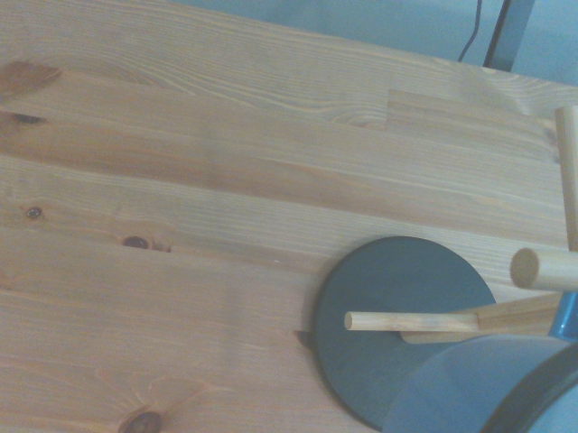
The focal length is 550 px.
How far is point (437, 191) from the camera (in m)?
0.478
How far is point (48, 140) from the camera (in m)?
0.436
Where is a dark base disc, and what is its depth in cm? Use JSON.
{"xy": [400, 274], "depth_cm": 43.6}
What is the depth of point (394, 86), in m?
0.499
